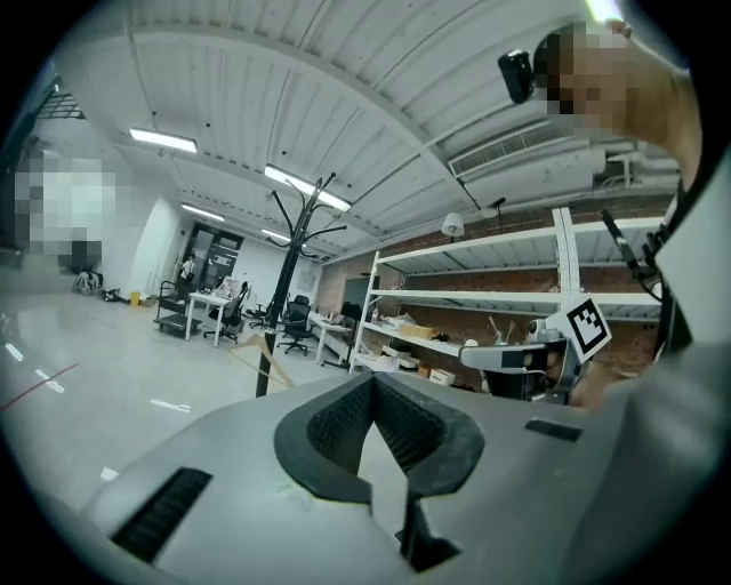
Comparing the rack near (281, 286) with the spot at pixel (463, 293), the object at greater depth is the spot at pixel (463, 293).
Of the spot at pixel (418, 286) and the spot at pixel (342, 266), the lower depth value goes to the spot at pixel (418, 286).
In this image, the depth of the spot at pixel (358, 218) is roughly 11 ft.
